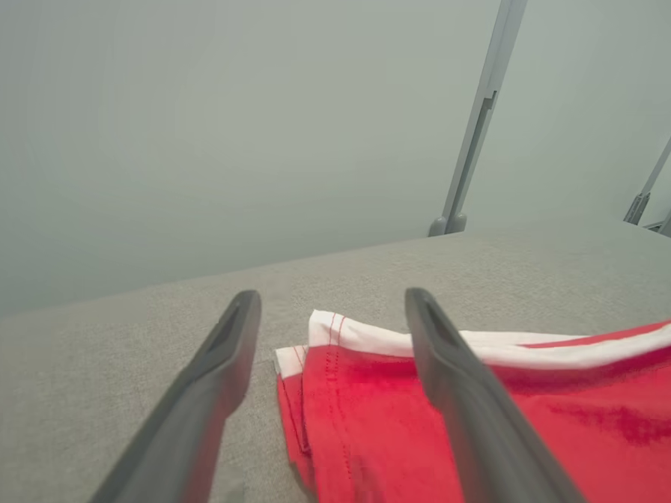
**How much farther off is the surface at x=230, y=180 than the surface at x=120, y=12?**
Roughly 0.156 m.

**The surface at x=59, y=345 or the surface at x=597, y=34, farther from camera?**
The surface at x=597, y=34.

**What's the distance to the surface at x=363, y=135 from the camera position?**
Roughly 0.609 m.

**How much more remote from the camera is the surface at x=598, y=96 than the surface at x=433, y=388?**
Roughly 0.786 m.

